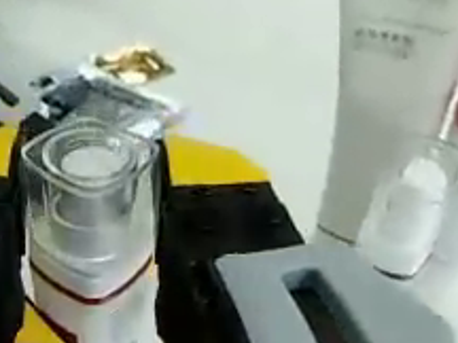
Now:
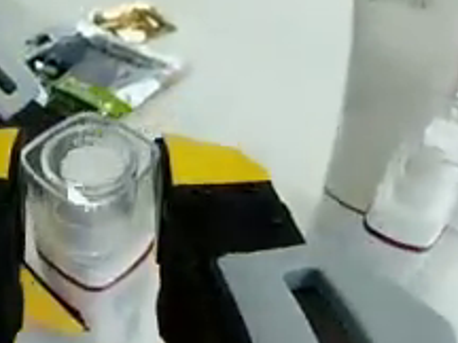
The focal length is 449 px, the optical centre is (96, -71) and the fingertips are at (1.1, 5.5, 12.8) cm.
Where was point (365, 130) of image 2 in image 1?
[350, 171]
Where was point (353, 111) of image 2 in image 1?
[340, 150]
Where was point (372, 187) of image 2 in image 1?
[357, 221]
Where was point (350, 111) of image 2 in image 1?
[338, 149]
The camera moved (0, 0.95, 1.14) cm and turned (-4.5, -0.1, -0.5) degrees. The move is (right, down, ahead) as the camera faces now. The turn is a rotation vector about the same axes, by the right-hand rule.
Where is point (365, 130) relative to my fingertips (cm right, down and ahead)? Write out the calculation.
Same point in image 1: (350, 171)
Lens distortion: too large to triangulate
Estimated depth ~ 14.1 cm
Right of the camera ~ 10.6 cm
Down from the camera ~ 8.0 cm
From the fingertips = (right, down, depth) - fingertips = (10.6, 8.0, 14.1) - (1.1, 5.5, 12.8) = (9.5, 2.5, 1.3) cm
Between the fingers? no
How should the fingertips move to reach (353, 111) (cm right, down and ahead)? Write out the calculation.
Same point in image 1: (340, 150)
Lens distortion: too large to triangulate
Estimated depth ~ 14.7 cm
Right of the camera ~ 10.2 cm
Down from the camera ~ 7.3 cm
From the fingertips = (right, down, depth) - fingertips = (10.2, 7.3, 14.7) - (1.1, 5.5, 12.8) = (9.1, 1.8, 1.9) cm
Between the fingers? no
